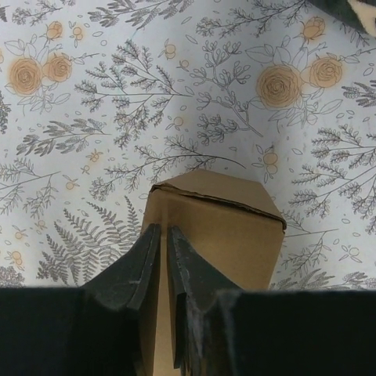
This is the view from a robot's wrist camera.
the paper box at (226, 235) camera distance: 15 cm
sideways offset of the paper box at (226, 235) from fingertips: right: 3 cm
